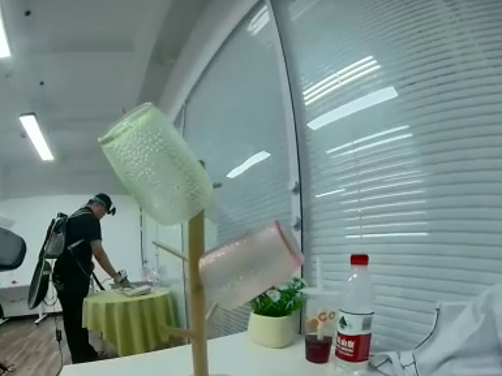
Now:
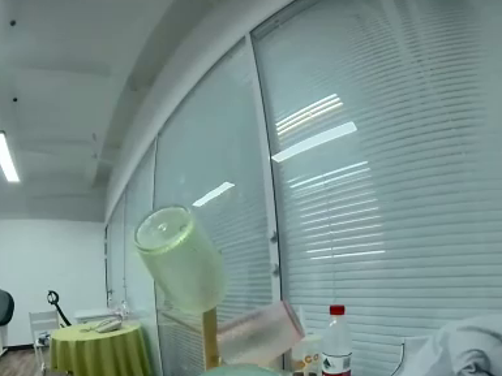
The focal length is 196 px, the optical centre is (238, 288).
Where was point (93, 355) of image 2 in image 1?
[121, 317]
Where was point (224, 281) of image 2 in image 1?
[203, 189]
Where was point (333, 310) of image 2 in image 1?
[354, 259]
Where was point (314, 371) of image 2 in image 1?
[329, 334]
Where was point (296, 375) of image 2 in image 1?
[309, 338]
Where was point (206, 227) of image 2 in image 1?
[230, 186]
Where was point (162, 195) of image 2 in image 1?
hidden
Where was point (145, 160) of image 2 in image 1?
hidden
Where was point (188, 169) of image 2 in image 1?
[214, 132]
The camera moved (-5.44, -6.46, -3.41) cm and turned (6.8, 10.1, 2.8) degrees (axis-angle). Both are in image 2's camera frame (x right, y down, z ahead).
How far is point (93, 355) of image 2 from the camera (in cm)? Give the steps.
Match in image 1: (121, 317)
Lens distortion: too large to triangulate
Estimated depth ≈ 118.6 cm
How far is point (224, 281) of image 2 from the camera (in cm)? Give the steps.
Match in image 1: (203, 189)
Lens distortion: too large to triangulate
Estimated depth ≈ 21.0 cm
